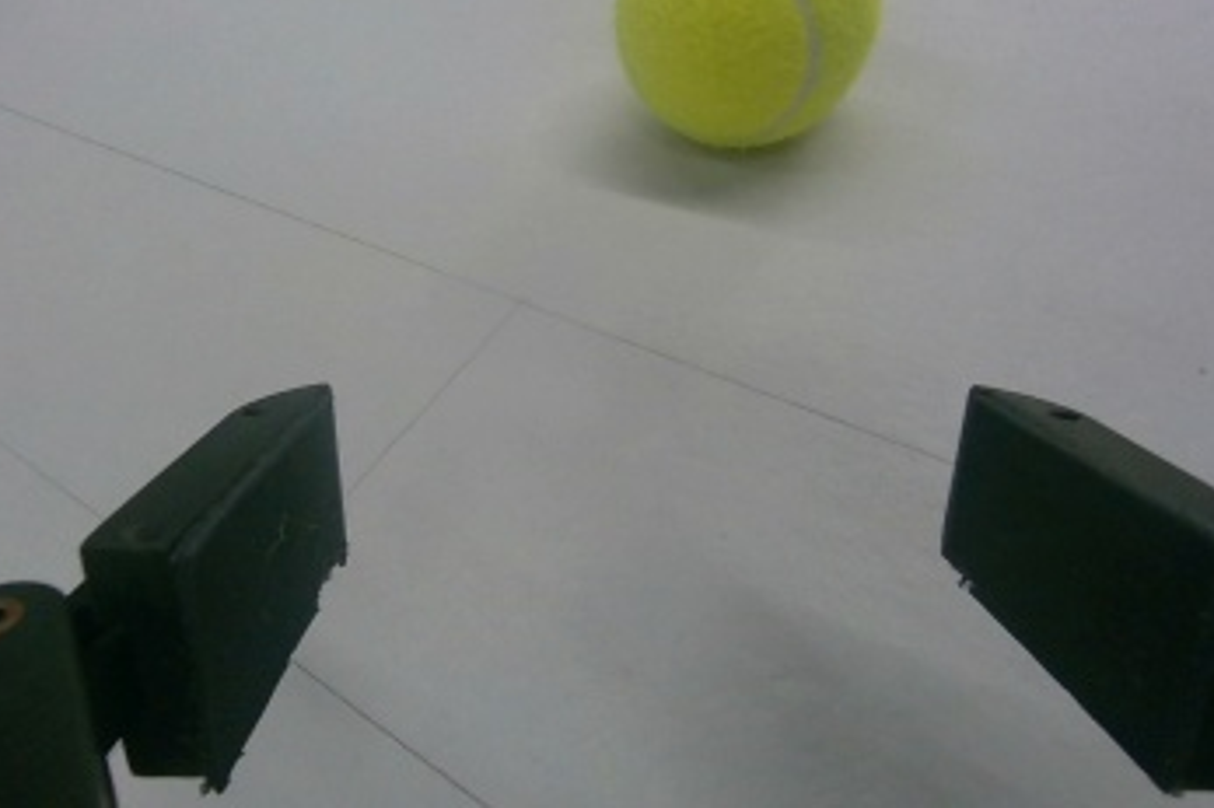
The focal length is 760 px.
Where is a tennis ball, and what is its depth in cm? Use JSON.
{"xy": [746, 40], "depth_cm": 17.3}
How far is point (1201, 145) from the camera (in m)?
0.196
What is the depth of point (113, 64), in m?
0.295
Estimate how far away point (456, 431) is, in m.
0.162
